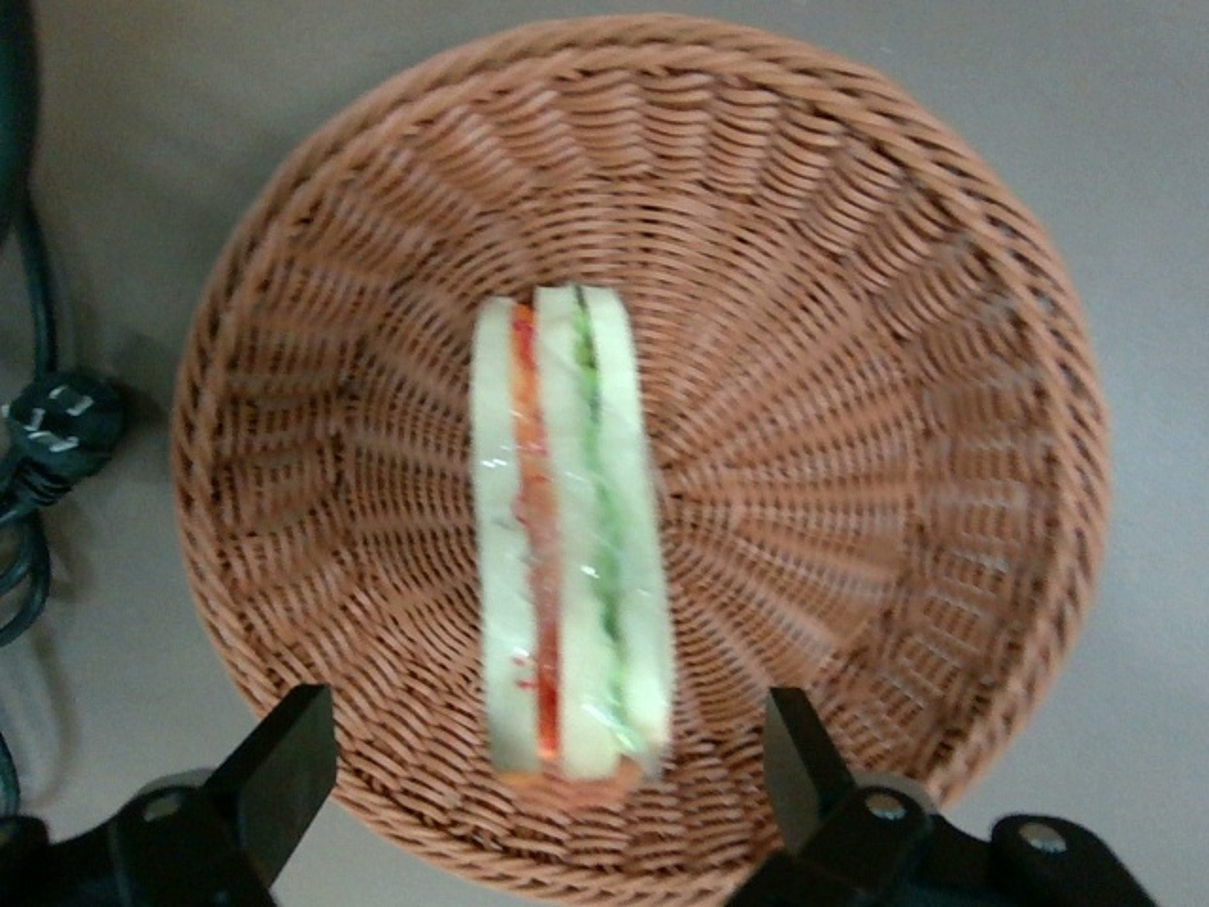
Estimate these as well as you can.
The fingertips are 127 mm off the table.
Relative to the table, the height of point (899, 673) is 25 mm.
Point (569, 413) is 53 mm above the table.
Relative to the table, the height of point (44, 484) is 17 mm.
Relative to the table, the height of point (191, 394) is 50 mm.
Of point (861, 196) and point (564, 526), point (564, 526) is higher.
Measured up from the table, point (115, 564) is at 0 mm.
